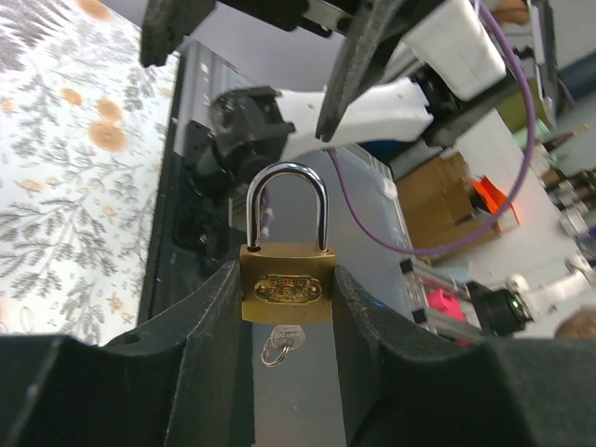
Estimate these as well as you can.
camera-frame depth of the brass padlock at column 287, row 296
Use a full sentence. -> The z-distance from the camera to the brass padlock at column 287, row 296 is 143 millimeters.
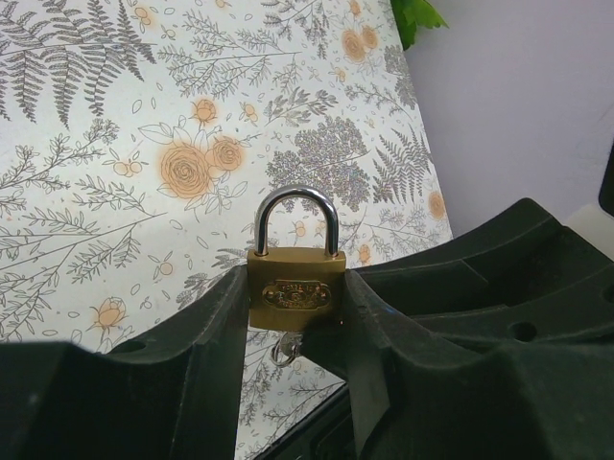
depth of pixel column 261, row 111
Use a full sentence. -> The z-distance from the camera to pixel column 261, row 111 is 347 millimeters.
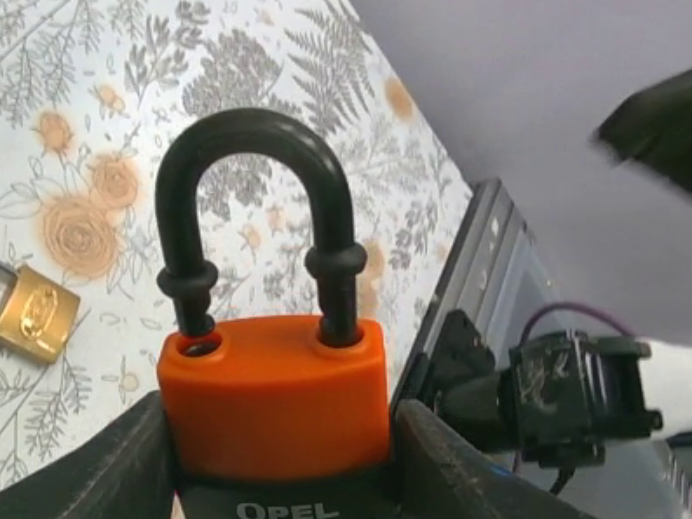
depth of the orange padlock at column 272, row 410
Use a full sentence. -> The z-distance from the camera to the orange padlock at column 272, row 410 is 118 millimeters.
